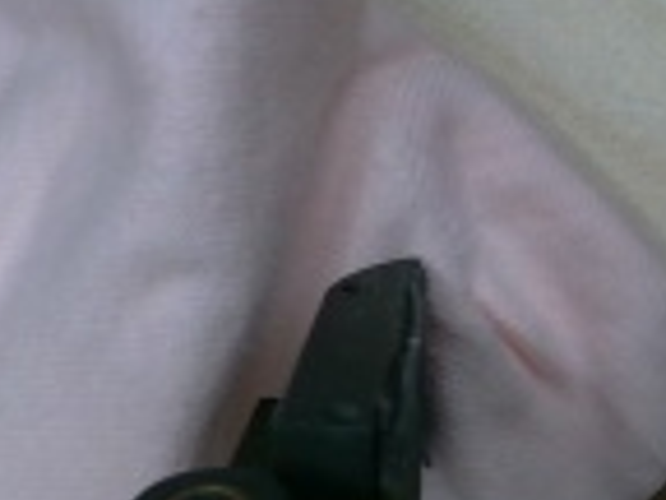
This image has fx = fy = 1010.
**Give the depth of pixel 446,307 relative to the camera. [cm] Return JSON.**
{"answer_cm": 9.4}

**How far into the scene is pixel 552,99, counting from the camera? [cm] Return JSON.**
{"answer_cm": 12.1}

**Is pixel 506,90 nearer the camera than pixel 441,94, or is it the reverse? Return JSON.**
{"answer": "pixel 441,94"}

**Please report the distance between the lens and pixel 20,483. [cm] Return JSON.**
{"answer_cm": 8.8}

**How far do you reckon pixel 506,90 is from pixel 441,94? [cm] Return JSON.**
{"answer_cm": 2.4}

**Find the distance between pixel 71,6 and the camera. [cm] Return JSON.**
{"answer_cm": 9.5}

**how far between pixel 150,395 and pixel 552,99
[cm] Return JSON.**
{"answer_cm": 6.2}

